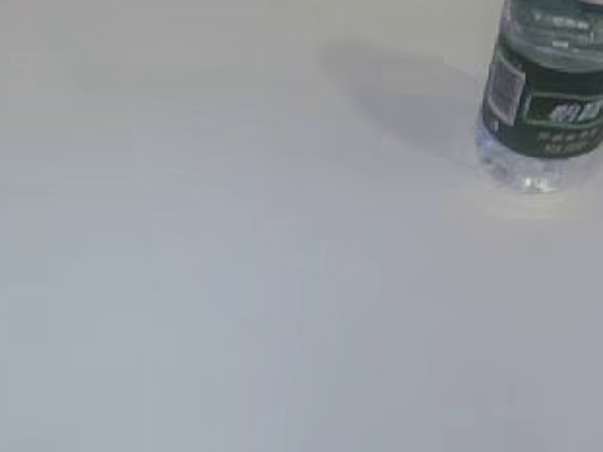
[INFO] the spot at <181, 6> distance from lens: 538 millimeters.
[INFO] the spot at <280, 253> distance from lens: 433 millimeters.
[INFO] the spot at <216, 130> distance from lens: 479 millimeters.
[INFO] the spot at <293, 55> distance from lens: 516 millimeters.
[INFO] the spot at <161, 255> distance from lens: 431 millimeters.
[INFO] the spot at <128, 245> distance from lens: 433 millimeters.
